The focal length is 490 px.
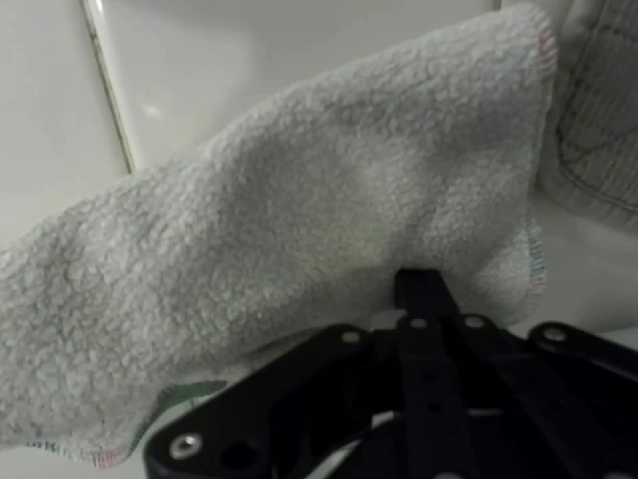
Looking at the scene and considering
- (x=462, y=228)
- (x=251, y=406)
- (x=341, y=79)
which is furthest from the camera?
(x=462, y=228)

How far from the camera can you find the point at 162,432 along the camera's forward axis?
3.56 inches

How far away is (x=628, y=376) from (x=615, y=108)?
9.8cm

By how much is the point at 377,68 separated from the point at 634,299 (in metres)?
0.166

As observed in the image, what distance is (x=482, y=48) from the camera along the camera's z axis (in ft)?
0.413

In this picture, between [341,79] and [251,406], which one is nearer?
[251,406]

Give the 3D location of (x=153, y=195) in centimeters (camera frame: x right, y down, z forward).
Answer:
(-4.4, -1.1, 13.0)

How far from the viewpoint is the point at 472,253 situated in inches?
6.17

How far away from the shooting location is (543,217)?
0.180 metres

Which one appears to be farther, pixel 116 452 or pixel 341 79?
pixel 116 452

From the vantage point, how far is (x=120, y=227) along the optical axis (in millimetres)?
129

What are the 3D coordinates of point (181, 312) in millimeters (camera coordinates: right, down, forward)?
(-38, 20, 136)

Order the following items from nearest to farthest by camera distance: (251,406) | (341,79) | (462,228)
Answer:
(251,406)
(341,79)
(462,228)

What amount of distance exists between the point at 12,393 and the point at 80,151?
0.214 ft

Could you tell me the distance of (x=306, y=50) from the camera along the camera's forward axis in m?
0.136

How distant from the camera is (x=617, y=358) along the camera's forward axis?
0.108 m

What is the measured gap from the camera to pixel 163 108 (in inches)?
5.22

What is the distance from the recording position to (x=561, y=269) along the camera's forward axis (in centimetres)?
19.2

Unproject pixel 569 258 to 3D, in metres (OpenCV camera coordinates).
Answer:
(0.100, 0.008, 0.191)

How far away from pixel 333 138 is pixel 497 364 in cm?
7.0

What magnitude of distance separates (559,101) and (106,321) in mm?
151

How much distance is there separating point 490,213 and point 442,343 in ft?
0.169
